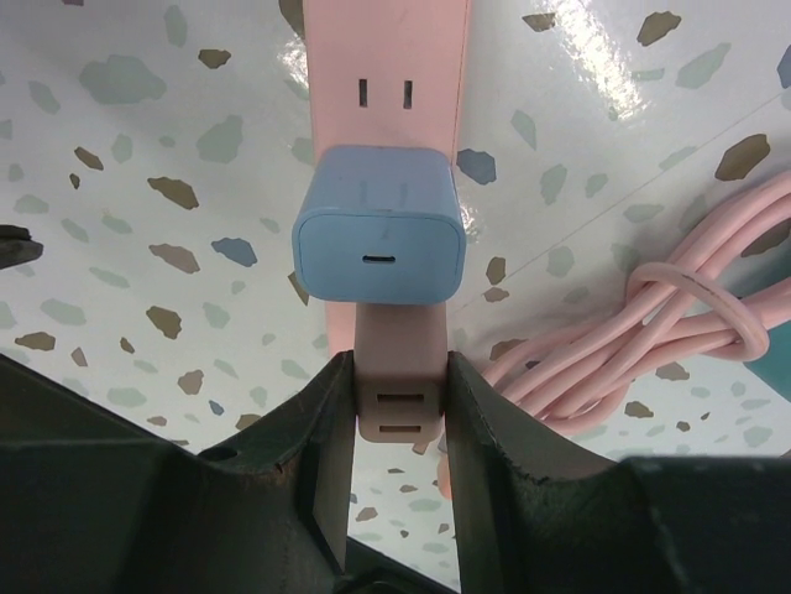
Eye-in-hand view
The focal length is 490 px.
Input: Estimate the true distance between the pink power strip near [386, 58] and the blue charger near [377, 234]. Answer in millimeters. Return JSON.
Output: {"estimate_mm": 52}
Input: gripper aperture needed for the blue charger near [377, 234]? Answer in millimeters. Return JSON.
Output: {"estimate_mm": 41}
